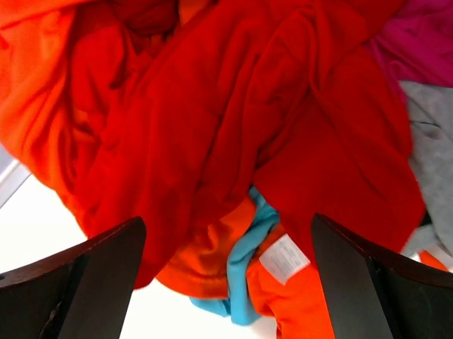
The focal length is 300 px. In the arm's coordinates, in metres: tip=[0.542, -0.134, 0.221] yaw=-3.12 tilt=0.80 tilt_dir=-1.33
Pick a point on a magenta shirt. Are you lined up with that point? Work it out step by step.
Magenta shirt: pixel (441, 38)
Going straight down, the gripper lands at: (253, 200)
Gap right in the image ~ 0.112 m
Gap up in the image ~ 0.098 m
Image right, in the arm's axes = (cos(yaw), sin(yaw)) = (cos(-3.12), sin(-3.12)) = (-1.000, -0.022)
Image up, in the arm's axes = (-sin(yaw), cos(yaw)) = (0.022, -1.000)
Move = gap right * image right + gap up * image up = 0.112 * (-1.000, -0.022) + 0.098 * (0.022, -1.000) = (-0.110, -0.100) m
Target = tip + move = (0.542, -0.134) + (-0.110, -0.100) = (0.432, -0.234) m
Distance to move = sqrt((-0.110)**2 + (-0.100)**2) = 0.149 m
Lined up (within 0.02 m)? 0.149 >= 0.02, so no
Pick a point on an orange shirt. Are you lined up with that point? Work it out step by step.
Orange shirt: pixel (32, 90)
Going straight down, the gripper lands at: (253, 200)
Gap right in the image ~ -0.109 m
Gap up in the image ~ 0.071 m
Image right, in the arm's axes = (cos(yaw), sin(yaw)) = (cos(-3.12), sin(-3.12)) = (-1.000, -0.022)
Image up, in the arm's axes = (-sin(yaw), cos(yaw)) = (0.022, -1.000)
Move = gap right * image right + gap up * image up = -0.109 * (-1.000, -0.022) + 0.071 * (0.022, -1.000) = (0.111, -0.069) m
Target = tip + move = (0.542, -0.134) + (0.111, -0.069) = (0.653, -0.203) m
Distance to move = sqrt(0.111**2 + (-0.069)**2) = 0.131 m
Lined up (within 0.02 m)? 0.131 >= 0.02, so no
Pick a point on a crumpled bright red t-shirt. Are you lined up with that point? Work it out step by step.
Crumpled bright red t-shirt: pixel (244, 113)
Going straight down, the gripper lands at: (253, 200)
Gap right in the image ~ 0.002 m
Gap up in the image ~ 0.058 m
Image right, in the arm's axes = (cos(yaw), sin(yaw)) = (cos(-3.12), sin(-3.12)) = (-1.000, -0.022)
Image up, in the arm's axes = (-sin(yaw), cos(yaw)) = (0.022, -1.000)
Move = gap right * image right + gap up * image up = 0.002 * (-1.000, -0.022) + 0.058 * (0.022, -1.000) = (-0.001, -0.058) m
Target = tip + move = (0.542, -0.134) + (-0.001, -0.058) = (0.541, -0.192) m
Distance to move = sqrt((-0.001)**2 + (-0.058)**2) = 0.058 m
Lined up (within 0.02 m)? 0.058 >= 0.02, so no
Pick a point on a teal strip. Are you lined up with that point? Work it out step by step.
Teal strip: pixel (244, 264)
Going straight down, the gripper lands at: (253, 200)
Gap right in the image ~ -0.007 m
Gap up in the image ~ -0.048 m
Image right, in the arm's axes = (cos(yaw), sin(yaw)) = (cos(-3.12), sin(-3.12)) = (-1.000, -0.022)
Image up, in the arm's axes = (-sin(yaw), cos(yaw)) = (0.022, -1.000)
Move = gap right * image right + gap up * image up = -0.007 * (-1.000, -0.022) + (-0.048) * (0.022, -1.000) = (0.006, 0.048) m
Target = tip + move = (0.542, -0.134) + (0.006, 0.048) = (0.548, -0.086) m
Distance to move = sqrt(0.006**2 + 0.048**2) = 0.048 m
Lined up (within 0.02 m)? 0.048 >= 0.02, so no
